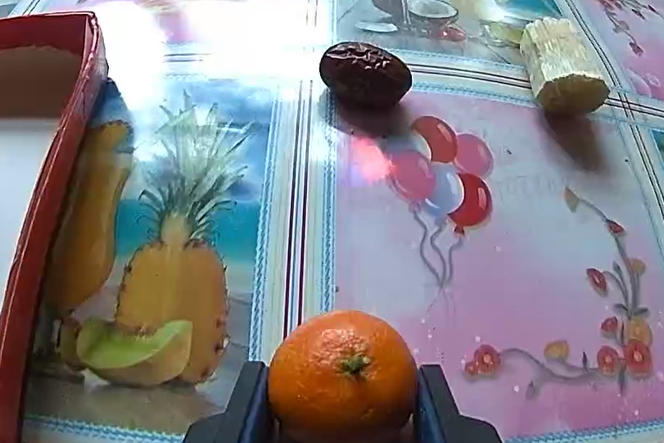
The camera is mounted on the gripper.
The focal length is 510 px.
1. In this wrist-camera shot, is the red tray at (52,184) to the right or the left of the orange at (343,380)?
left
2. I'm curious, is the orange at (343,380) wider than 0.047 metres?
no
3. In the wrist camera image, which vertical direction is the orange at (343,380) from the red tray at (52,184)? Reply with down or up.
down
